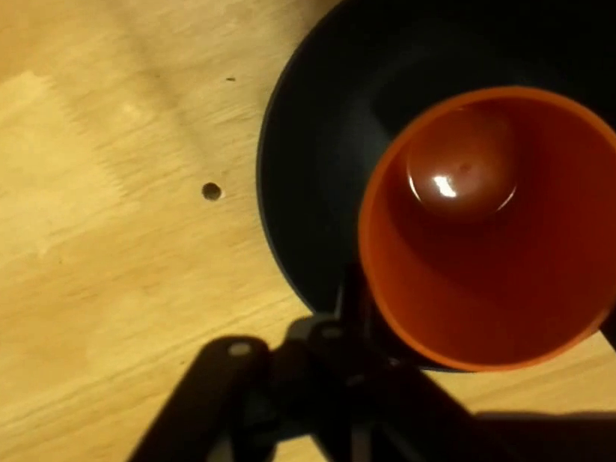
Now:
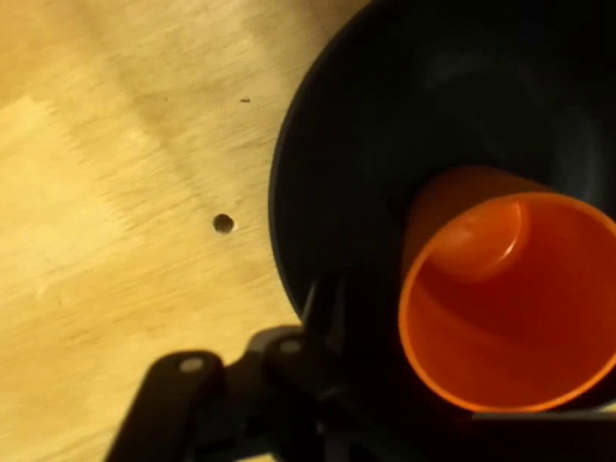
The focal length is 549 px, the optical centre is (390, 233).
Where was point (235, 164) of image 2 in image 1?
[221, 137]
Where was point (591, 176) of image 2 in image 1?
hidden
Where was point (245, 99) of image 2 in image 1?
[231, 78]
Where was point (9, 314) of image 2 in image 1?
[13, 272]
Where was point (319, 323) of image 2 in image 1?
on the gripper
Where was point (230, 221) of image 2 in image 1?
[218, 189]
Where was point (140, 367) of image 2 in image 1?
[135, 321]
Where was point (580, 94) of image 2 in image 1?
[533, 80]
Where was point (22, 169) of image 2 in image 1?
[24, 139]
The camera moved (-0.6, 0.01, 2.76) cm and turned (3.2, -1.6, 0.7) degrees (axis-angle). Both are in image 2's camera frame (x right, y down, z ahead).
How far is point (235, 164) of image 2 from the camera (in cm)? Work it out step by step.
Same point in image 1: (221, 137)
Lens distortion: small
With the camera's turn undone = (221, 137) rotated by (-3.2, 1.6, -0.7) degrees = (238, 171)
Disparity in y = 171 − 164 = 7 px, too small to triangulate
Depth by eye ≈ 24.1 cm
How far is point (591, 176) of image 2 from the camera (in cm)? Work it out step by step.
Same point in image 1: hidden, so can't triangulate
Depth by eye ≈ 23.5 cm
